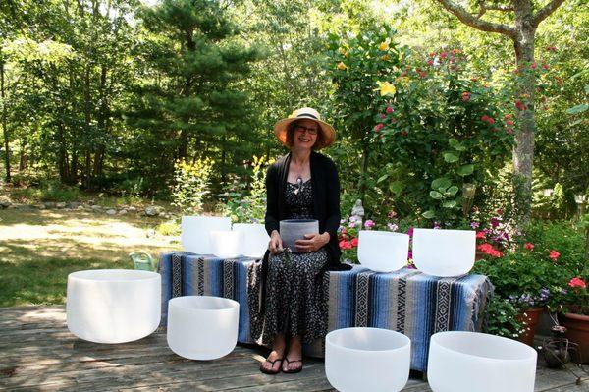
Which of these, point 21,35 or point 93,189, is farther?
point 93,189

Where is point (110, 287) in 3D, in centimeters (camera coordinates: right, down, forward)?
(-74, 37, 202)

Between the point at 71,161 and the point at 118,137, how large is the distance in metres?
1.55

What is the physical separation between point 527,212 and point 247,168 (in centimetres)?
817

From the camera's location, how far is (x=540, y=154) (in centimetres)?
1026

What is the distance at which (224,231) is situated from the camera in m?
2.53

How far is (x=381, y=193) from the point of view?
13.0 ft

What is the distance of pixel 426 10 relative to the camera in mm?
7285

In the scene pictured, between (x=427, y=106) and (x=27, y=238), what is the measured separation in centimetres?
458

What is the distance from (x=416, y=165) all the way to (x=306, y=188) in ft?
4.41

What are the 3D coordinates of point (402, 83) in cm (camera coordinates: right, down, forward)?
(81, -84, 373)

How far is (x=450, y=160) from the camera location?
3.14 meters

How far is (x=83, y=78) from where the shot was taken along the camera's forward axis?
34.3ft

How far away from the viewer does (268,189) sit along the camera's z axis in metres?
2.43

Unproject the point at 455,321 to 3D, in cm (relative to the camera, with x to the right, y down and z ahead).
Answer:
(63, 49, 195)

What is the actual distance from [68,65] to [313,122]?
9071 millimetres

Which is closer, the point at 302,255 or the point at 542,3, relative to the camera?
the point at 302,255

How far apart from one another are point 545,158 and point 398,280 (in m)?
9.72

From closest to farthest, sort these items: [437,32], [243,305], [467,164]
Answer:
[243,305] < [467,164] < [437,32]

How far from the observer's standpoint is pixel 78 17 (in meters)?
9.74

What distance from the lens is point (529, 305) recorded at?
2312mm

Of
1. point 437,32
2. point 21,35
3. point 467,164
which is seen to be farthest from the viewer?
point 437,32

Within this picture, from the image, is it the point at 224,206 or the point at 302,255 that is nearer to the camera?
the point at 302,255
